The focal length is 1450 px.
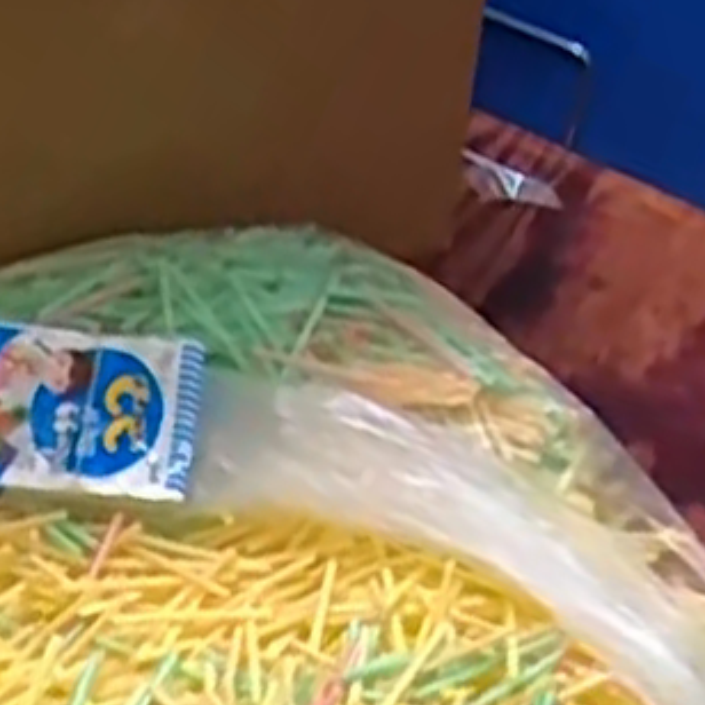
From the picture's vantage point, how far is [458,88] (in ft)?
2.747

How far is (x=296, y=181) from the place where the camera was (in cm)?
81.6

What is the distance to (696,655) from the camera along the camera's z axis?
0.553 metres

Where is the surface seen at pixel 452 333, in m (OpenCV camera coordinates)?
(0.044, -0.009, 0.641)

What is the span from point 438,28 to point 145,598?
1.109 ft

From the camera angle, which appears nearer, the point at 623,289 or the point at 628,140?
the point at 623,289

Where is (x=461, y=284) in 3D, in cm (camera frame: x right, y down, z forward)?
(6.6, -4.1, 87.6)

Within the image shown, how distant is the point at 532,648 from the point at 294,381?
6.05 inches

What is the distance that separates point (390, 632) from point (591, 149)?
1.927ft

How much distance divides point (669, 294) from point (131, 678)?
0.440 m

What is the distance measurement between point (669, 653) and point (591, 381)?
27.3 centimetres

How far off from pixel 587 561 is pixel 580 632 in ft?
0.100

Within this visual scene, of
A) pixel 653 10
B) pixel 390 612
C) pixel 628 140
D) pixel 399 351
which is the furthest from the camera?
pixel 628 140

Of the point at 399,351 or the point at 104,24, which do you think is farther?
the point at 104,24

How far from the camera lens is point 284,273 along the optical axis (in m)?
0.674

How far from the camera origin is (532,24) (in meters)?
0.927

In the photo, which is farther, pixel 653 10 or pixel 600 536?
pixel 653 10

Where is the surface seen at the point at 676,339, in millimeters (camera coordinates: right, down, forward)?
(186, -7, 831)

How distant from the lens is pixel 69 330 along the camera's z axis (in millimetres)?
620

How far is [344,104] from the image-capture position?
74.8cm

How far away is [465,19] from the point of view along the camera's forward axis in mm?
789

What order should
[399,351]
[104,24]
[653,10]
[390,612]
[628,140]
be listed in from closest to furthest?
[390,612]
[399,351]
[104,24]
[653,10]
[628,140]

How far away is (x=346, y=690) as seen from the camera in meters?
0.514
